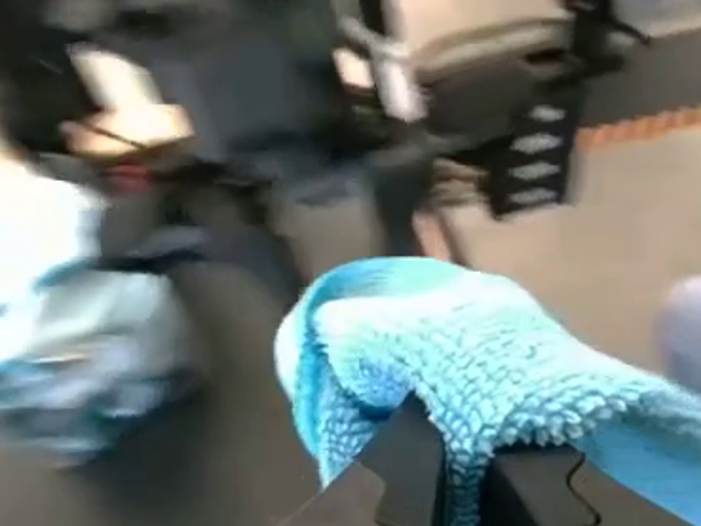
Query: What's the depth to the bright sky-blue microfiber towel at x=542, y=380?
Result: About 8.7 centimetres.
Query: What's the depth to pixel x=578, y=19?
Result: About 66.9 centimetres.
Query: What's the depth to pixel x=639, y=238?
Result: About 155.4 centimetres.
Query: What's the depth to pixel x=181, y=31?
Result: About 22.2 centimetres.
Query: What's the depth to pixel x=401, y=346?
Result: About 10.5 centimetres.
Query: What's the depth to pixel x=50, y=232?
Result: About 46.1 centimetres.
